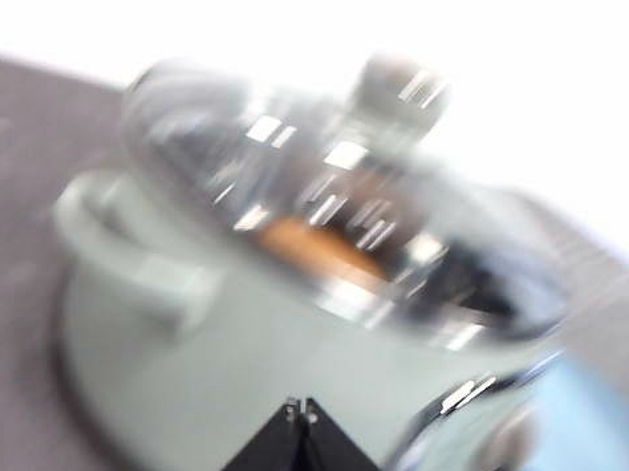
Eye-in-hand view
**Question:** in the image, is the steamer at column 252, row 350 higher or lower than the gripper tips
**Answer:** In the image, the steamer at column 252, row 350 appears higher than the gripper tips.

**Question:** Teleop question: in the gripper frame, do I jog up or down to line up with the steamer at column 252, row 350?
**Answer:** Shift down.

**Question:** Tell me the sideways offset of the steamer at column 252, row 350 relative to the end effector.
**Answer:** Roughly 1.8 cm to the left.

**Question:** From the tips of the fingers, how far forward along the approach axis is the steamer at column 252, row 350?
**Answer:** Something like 8.9 cm.

